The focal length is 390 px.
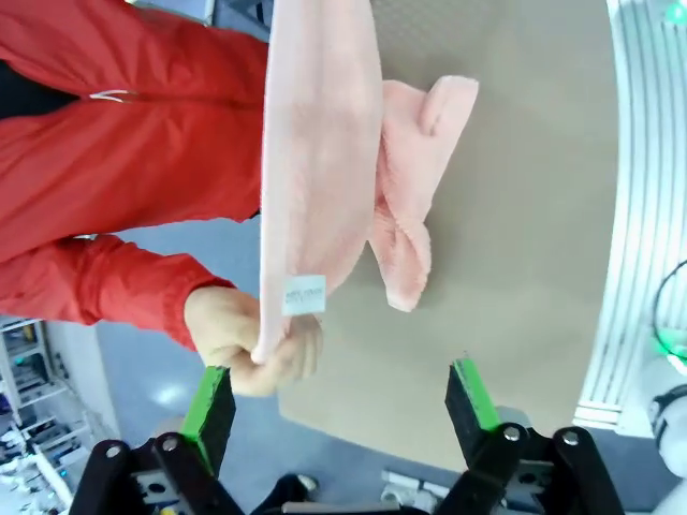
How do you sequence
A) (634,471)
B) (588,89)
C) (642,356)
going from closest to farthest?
1. (588,89)
2. (642,356)
3. (634,471)

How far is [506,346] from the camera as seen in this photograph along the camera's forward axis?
586mm

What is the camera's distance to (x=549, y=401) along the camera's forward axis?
564 millimetres

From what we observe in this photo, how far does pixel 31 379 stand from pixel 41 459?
145.1cm

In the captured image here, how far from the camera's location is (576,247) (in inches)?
20.06

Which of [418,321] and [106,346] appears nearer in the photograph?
[418,321]

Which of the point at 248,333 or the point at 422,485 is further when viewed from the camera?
the point at 422,485

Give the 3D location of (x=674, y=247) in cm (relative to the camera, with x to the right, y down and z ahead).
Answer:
(62.0, -3.1, 53.6)

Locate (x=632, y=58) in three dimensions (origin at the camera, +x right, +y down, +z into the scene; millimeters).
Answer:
(540, -382, 503)

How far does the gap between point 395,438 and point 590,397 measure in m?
0.418

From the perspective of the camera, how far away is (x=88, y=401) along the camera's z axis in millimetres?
3528

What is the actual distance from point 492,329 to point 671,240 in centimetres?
40.2

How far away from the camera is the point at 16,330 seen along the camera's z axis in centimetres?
367.7

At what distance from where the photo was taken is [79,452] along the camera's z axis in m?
3.676

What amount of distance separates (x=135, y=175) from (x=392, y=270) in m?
0.406

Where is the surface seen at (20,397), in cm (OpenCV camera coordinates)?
(-397.1, 165.4, 341.4)

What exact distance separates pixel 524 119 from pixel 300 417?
0.737 meters

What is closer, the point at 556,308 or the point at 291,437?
the point at 556,308

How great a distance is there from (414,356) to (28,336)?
17.086ft

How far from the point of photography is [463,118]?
1.804 feet

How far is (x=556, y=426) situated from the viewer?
0.560 m

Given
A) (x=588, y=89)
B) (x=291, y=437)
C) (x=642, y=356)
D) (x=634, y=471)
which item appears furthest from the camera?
(x=291, y=437)

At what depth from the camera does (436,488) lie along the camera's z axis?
1.705 m
